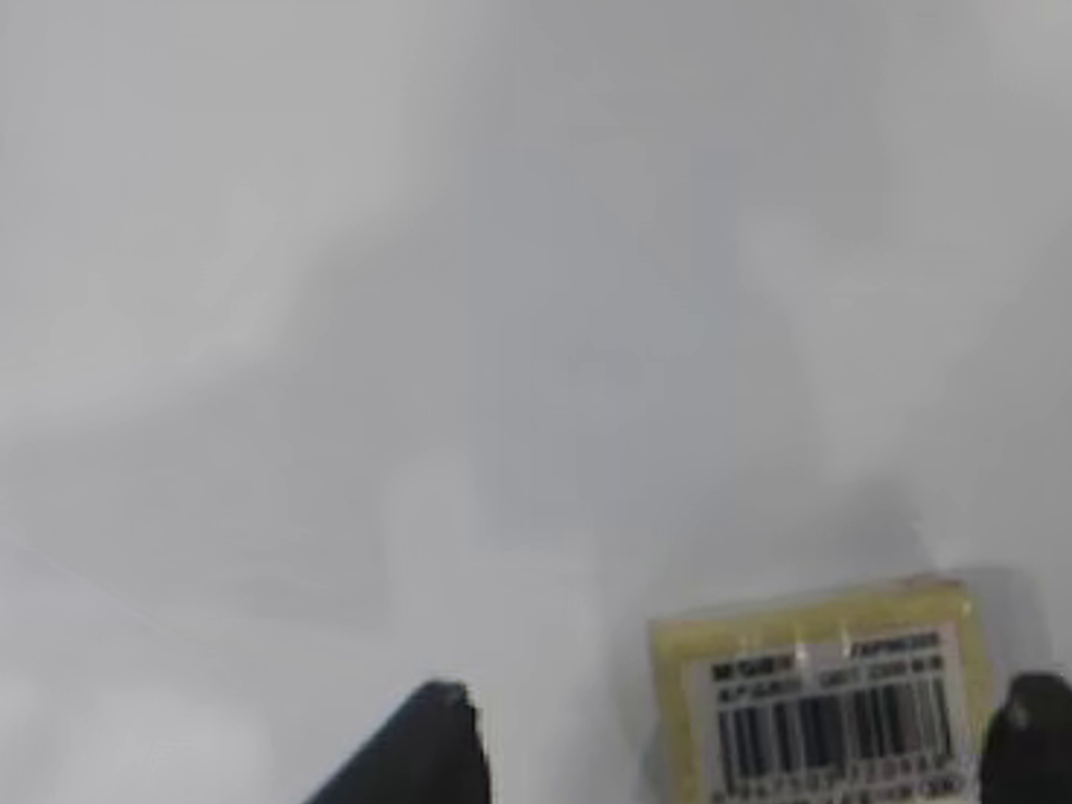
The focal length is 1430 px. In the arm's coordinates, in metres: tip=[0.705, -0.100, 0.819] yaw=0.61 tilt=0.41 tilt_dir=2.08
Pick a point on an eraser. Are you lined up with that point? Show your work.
Eraser: pixel (825, 709)
Going straight down, the gripper lands at: (717, 676)
Error right in the image: about 0.010 m
Error up in the image: about -0.003 m
Image right, in the arm's axes = (cos(yaw), sin(yaw)) = (cos(0.61), sin(0.61)) = (0.820, 0.573)
Image up, in the arm's axes = (-sin(yaw), cos(yaw)) = (-0.573, 0.820)
Move = error right * image right + error up * image up = 0.010 * (0.820, 0.573) + (-0.003) * (-0.573, 0.820) = (0.010, 0.003) m
Target = tip + move = (0.705, -0.100) + (0.010, 0.003) = (0.715, -0.097) m
Distance to move = sqrt(0.010^2 + 0.003^2) = 0.010 m
Lined up (within 0.02 m)? 0.010 < 0.02, so yes
